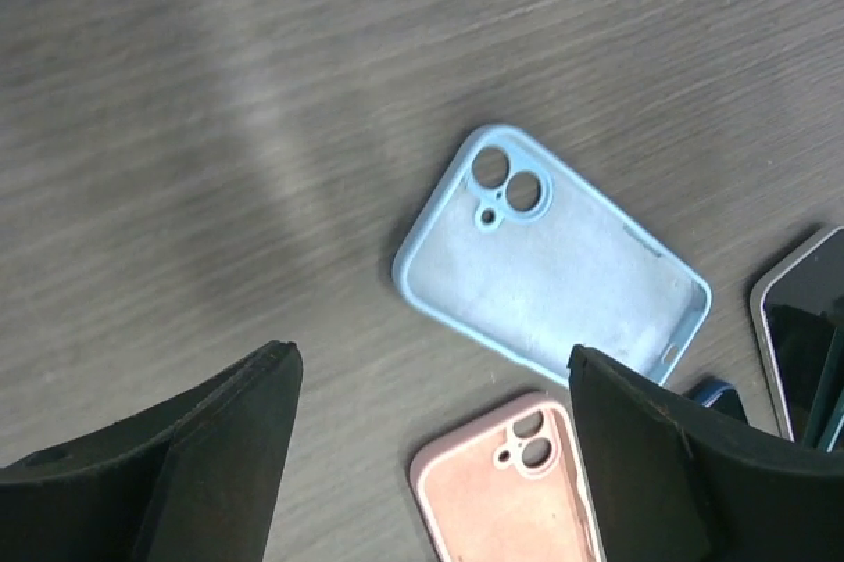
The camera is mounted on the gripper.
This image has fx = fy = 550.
Query: hand lined up w/ the hard plastic case at (537,282) to within 5 cm?
Result: No.
Query: Tell the distance of the fingers tips to the silver phone at (815,275). Report lengths in cm. Answer in a sentence.
Result: The Euclidean distance from the gripper fingertips to the silver phone at (815,275) is 24.9 cm.
Query: Along the approach direction, how far must the gripper still advance to reach the hard plastic case at (537,282), in cm? Answer in a sentence.
Result: The remaining forward travel before the fingers are even with the hard plastic case at (537,282) is 6.8 cm.
